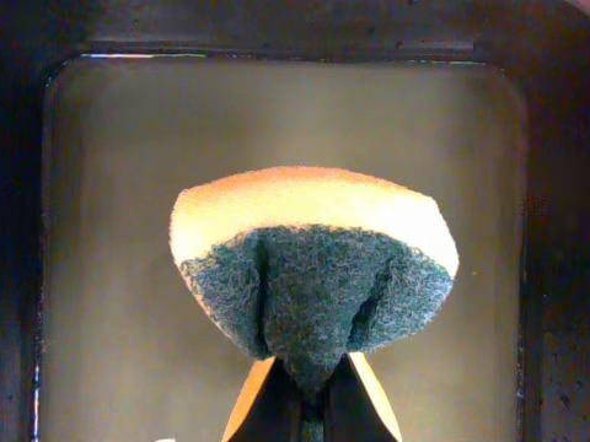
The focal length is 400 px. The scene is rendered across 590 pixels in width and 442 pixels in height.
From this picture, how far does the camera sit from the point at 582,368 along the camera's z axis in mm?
113

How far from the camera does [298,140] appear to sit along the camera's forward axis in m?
0.15

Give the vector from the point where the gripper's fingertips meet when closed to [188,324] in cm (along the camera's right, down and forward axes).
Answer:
(-4.4, 0.4, 5.5)

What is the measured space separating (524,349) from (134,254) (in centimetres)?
14.7

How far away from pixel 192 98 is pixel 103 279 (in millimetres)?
75

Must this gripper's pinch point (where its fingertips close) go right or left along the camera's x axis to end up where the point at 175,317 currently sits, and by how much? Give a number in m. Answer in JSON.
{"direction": "left", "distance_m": 0.049}

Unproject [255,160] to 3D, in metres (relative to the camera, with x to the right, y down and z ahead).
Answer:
(-0.015, -0.023, 0.149)

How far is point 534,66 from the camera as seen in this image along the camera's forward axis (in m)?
0.13

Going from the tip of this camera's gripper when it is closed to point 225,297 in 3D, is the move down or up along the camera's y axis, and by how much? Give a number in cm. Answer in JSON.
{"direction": "up", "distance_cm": 2.0}

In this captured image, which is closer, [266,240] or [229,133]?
[266,240]

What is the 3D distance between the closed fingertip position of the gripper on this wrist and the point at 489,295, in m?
0.08

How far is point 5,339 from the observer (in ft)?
0.45

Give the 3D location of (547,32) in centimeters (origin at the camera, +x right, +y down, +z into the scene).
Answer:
(7.5, -5.6, 11.3)

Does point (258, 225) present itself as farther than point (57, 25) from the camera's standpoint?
No

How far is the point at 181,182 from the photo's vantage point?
0.493 feet

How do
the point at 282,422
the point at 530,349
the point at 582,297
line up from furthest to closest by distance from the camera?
the point at 530,349 → the point at 582,297 → the point at 282,422

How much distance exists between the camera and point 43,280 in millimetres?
152

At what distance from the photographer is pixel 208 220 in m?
0.07

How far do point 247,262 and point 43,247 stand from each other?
0.12 metres

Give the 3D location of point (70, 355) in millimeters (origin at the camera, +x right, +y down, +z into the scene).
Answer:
(-83, 50, 151)

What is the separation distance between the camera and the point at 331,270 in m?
0.07

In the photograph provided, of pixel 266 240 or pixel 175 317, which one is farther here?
pixel 175 317

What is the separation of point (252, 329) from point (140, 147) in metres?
0.10

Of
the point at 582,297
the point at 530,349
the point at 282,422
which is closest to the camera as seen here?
the point at 282,422

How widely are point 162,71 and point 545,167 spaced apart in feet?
0.46

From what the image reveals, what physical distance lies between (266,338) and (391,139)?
0.10m

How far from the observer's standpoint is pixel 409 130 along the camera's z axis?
14.6 centimetres
